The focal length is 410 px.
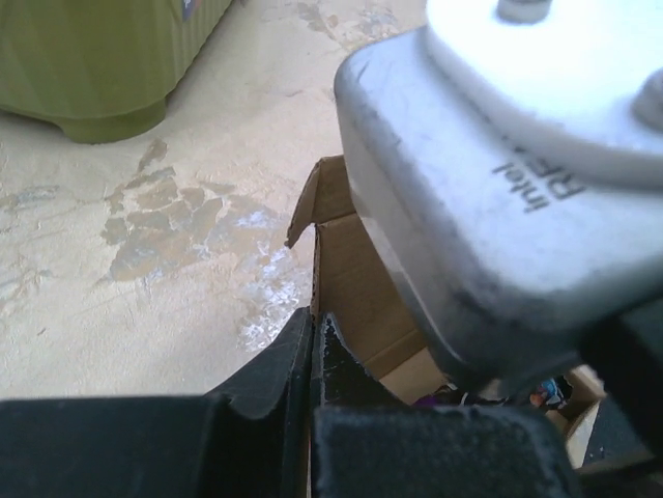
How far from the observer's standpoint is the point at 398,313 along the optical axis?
0.191 metres

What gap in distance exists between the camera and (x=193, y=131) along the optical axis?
0.983 feet

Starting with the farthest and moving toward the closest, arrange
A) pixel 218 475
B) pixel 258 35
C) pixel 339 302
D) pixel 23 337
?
pixel 258 35 > pixel 23 337 > pixel 339 302 > pixel 218 475

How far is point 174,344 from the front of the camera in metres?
0.211

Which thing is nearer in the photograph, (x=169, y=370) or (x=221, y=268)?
(x=169, y=370)

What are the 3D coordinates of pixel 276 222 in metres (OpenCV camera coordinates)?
(-0.041, -0.020, 0.269)

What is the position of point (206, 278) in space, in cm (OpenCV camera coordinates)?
(-7.7, 1.5, 23.6)

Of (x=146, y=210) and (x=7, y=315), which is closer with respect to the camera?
(x=7, y=315)

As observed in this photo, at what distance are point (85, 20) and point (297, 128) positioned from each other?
156 mm

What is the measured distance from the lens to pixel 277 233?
0.263 meters

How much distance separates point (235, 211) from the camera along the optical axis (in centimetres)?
26.7

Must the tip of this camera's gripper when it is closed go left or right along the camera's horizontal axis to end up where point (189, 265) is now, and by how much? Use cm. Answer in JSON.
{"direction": "left", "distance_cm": 8.0}

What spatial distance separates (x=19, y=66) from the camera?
214 mm

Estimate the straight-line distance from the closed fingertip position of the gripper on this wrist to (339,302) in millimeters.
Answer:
13

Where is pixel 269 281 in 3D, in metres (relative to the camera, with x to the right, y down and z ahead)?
(-0.041, 0.018, 0.243)

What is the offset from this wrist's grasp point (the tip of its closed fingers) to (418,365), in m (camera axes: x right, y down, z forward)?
(0.052, 0.038, 0.074)

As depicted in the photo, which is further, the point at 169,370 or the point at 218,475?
the point at 169,370

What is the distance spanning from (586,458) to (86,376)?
26.8 centimetres

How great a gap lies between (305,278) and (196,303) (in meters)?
0.065

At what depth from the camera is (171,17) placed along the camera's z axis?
0.243m

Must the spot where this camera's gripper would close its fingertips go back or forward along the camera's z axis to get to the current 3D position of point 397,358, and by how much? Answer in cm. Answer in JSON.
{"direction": "forward", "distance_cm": 6.4}

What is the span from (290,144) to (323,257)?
0.197m

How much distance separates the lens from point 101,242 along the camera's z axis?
23.5cm

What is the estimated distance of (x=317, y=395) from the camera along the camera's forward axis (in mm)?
76

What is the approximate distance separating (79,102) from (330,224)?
0.659 feet

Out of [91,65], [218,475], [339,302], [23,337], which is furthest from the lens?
[91,65]
